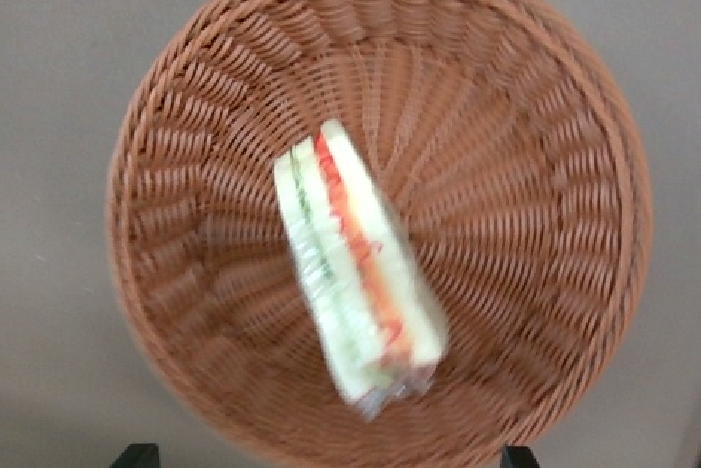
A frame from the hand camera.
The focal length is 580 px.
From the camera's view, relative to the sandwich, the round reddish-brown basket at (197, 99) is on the left.
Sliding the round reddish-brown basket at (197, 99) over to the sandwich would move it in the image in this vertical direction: down.
